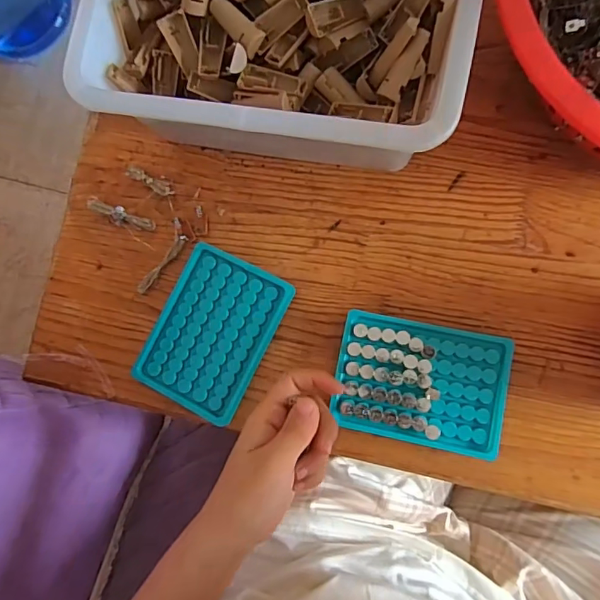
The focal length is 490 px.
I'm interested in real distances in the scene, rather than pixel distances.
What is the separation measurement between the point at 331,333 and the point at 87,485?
0.266 metres

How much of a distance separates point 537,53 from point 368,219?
0.571 ft

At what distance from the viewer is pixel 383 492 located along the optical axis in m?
0.414

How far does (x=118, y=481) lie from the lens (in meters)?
0.505

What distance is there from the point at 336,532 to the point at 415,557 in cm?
6.5

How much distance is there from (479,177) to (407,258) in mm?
93

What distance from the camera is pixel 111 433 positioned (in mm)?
478

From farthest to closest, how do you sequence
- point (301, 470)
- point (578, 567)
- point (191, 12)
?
point (578, 567) → point (191, 12) → point (301, 470)

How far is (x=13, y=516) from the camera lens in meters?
0.382

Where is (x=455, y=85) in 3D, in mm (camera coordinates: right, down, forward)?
(102, -141, 323)

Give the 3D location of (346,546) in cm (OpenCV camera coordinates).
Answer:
(3.8, 20.0, 39.9)

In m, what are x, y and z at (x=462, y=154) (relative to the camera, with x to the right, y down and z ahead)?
(0.141, -0.126, 0.427)

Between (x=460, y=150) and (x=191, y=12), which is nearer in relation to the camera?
(x=191, y=12)

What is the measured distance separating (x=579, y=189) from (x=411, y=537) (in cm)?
32.3

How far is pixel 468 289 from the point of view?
415 mm

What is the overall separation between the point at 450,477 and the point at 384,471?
5.8 cm

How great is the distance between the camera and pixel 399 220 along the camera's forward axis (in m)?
0.431

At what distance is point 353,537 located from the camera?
16.27 inches

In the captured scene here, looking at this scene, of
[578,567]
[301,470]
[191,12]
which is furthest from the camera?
[578,567]

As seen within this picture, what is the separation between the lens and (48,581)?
0.441m

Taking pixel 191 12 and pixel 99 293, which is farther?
pixel 99 293

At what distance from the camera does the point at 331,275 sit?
17.01 inches
